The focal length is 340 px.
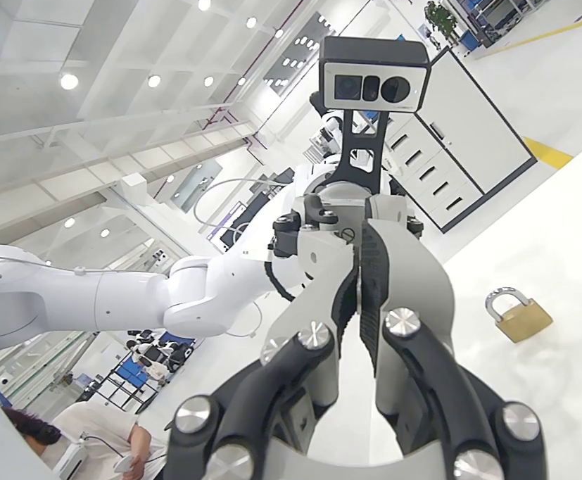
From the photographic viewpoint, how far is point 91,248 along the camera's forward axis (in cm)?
605.9

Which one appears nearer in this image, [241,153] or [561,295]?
[561,295]

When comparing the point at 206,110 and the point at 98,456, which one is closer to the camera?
the point at 98,456

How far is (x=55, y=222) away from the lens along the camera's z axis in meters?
5.006

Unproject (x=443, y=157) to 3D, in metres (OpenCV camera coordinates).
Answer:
(0.979, -0.534, 2.032)

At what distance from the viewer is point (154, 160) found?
20.100 ft

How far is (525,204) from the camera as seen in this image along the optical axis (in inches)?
17.94

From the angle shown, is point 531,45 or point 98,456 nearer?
point 98,456

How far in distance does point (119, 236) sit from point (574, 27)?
7.191m

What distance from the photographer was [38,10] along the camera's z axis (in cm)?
310.2

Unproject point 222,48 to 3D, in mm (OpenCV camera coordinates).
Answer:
(-1131, -3213, 5742)

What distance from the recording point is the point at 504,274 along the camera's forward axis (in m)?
0.396

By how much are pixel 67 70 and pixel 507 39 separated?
6264 mm

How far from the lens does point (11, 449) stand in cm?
36.0

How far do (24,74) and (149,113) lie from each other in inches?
83.99

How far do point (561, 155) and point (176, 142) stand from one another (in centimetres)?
623.6

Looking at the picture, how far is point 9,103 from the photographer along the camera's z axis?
3.736 meters

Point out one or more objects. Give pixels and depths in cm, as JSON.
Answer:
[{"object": "brass padlock", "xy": [519, 316], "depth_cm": 29.9}]
